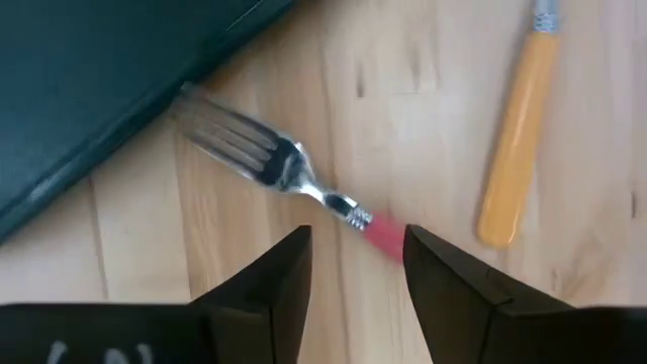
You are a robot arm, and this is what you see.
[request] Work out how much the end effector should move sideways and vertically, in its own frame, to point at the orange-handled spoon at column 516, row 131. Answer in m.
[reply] 0.074 metres to the right / 0.026 metres up
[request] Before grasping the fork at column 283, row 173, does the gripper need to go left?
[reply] Yep
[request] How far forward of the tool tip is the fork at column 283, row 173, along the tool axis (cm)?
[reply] About 4.5 centimetres
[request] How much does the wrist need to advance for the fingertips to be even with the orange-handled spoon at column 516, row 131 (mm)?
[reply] About 50 millimetres
